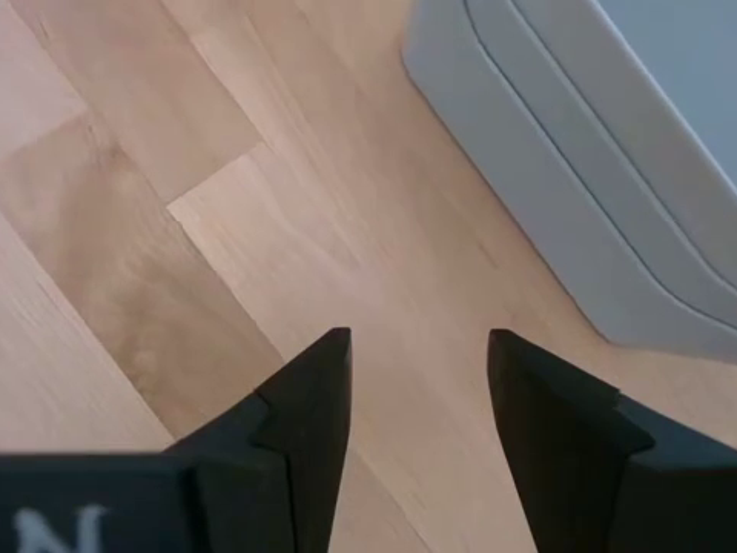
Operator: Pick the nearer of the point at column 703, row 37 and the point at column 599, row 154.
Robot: The point at column 599, row 154.
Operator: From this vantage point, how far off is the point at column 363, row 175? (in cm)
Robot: Close to 19.8 cm.
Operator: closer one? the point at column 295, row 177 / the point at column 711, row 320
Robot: Pretty sure it's the point at column 711, row 320.
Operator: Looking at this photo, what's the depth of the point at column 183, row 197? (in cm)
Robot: I'd say 18.4 cm.
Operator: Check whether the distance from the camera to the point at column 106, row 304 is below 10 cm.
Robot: No.
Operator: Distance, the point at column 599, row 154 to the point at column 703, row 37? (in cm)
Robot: It comes to 14.6 cm.
